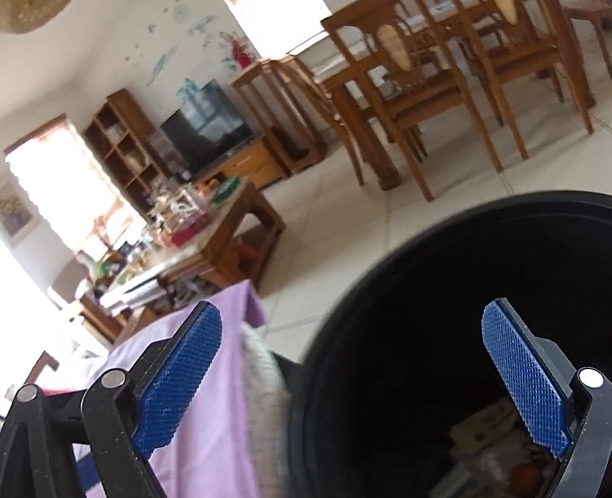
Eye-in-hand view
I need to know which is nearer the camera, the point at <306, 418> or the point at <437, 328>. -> The point at <306, 418> is nearer.
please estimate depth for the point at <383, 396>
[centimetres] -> Roughly 26.5 centimetres.
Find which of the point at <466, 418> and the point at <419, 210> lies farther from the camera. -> I think the point at <419, 210>.
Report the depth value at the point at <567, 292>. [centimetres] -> The camera is 22.2 centimetres from the point at <567, 292>.
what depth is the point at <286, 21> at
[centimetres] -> Depth: 295.8 centimetres.
